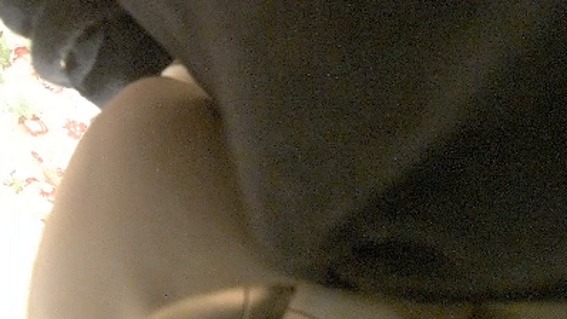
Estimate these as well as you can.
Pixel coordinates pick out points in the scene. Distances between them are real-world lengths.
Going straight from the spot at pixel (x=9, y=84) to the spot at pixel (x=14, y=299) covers 0.648m.
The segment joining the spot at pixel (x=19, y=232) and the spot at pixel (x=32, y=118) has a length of 0.415m.
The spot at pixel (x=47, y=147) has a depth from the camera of 0.806m.
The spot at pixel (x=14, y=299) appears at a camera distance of 0.895m.
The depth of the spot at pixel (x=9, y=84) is 0.695m.
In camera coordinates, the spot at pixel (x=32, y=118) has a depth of 0.754m.
